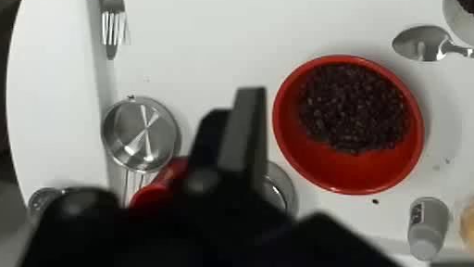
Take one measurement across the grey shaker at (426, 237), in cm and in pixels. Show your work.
Actual span ≈ 7.2 cm
Endpoints: (423, 261), (432, 197)
Span in the image = √((432 - 423)² + (261 - 197)²) = 65 px
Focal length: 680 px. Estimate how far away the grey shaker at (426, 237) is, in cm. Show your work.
Distance from the camera = focal length · actual span / span in the image = 680 · 7.2 / 65 = 75.3 cm
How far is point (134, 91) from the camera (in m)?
0.861
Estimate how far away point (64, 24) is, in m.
0.863
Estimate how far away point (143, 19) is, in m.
0.819
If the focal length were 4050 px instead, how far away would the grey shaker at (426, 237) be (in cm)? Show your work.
Distance from the camera = focal length · actual span / span in the image = 4050 · 7.2 / 65 = 448.6 cm
